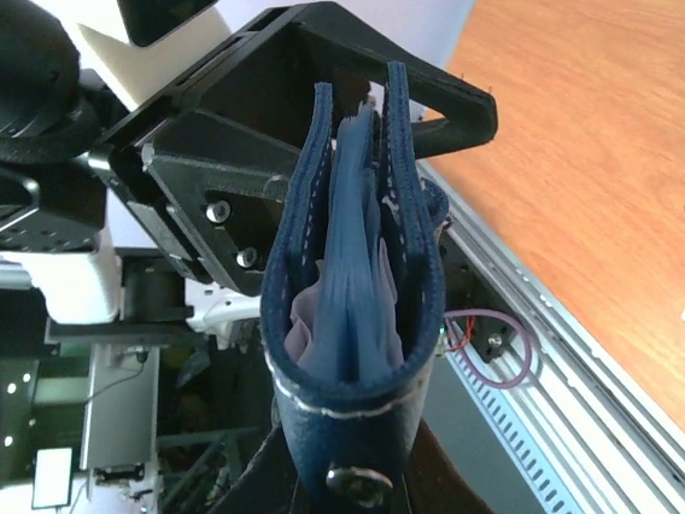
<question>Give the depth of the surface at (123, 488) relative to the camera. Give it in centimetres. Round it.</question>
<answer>About 311 centimetres.</answer>
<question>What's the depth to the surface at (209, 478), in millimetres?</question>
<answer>About 3401 millimetres.</answer>
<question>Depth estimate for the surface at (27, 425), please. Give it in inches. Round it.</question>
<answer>About 142 inches.</answer>
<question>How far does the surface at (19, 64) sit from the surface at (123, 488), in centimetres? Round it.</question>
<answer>About 358 centimetres.</answer>
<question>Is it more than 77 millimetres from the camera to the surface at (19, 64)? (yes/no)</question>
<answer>Yes.</answer>
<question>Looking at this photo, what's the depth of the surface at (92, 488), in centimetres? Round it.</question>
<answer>About 332 centimetres.</answer>
